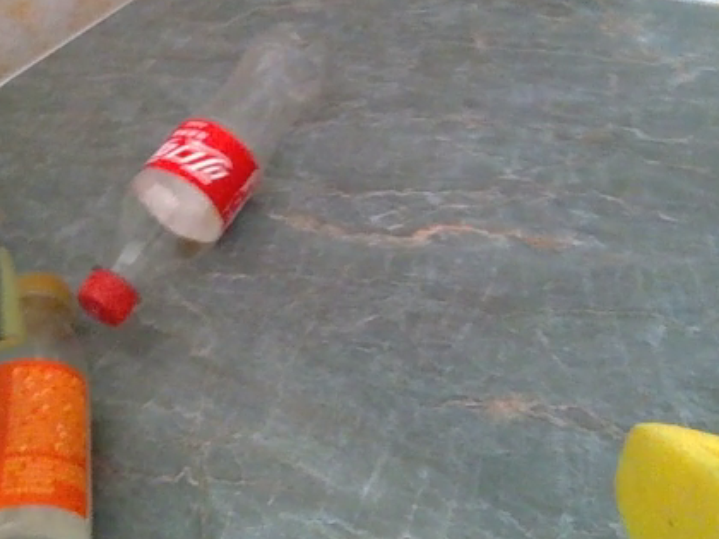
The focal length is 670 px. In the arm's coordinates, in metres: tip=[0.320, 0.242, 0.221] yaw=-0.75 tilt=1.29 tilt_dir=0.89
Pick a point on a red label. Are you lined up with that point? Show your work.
Red label: pixel (202, 154)
Spot straight below the gripper: below the image
Offset right in the image ≈ -0.082 m
Offset up in the image ≈ 0.261 m
Image right, in the arm's axes = (cos(yaw), sin(yaw)) = (cos(-0.75), sin(-0.75)) = (0.732, -0.682)
Image up, in the arm's axes = (-sin(yaw), cos(yaw)) = (0.682, 0.732)
Move = offset right × image right + offset up × image up = -0.082 × (0.732, -0.682) + 0.261 × (0.682, 0.732) = (0.118, 0.247) m
Target = tip + move = (0.320, 0.242) + (0.118, 0.247) = (0.438, 0.489) m
Distance to move = √(0.118² + 0.247²) = 0.274 m
Lined up (within 0.02 m)? 0.274 ≥ 0.02, so no
